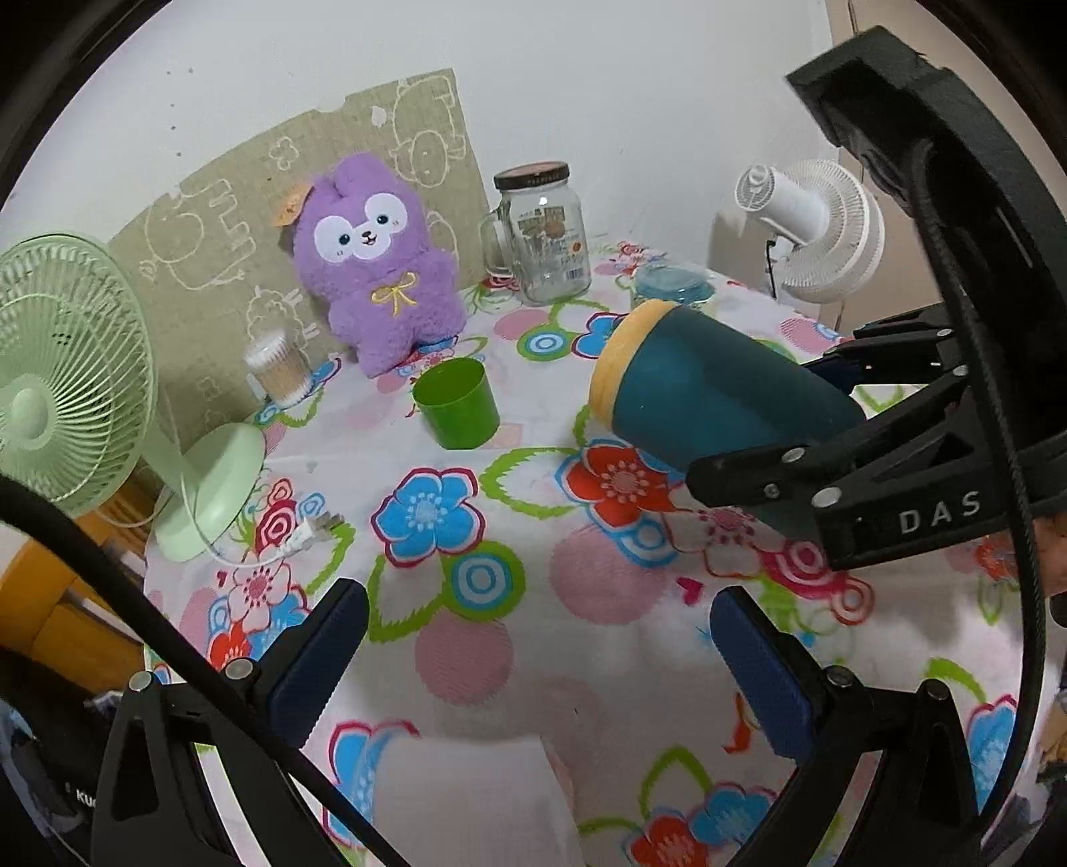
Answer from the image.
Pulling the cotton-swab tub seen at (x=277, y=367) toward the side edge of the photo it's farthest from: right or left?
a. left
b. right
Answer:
b. right
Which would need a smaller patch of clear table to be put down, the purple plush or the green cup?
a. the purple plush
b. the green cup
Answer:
b. the green cup
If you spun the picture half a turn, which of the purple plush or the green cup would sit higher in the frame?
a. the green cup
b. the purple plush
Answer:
a. the green cup
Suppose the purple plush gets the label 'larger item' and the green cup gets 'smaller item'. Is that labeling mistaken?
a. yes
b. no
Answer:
b. no
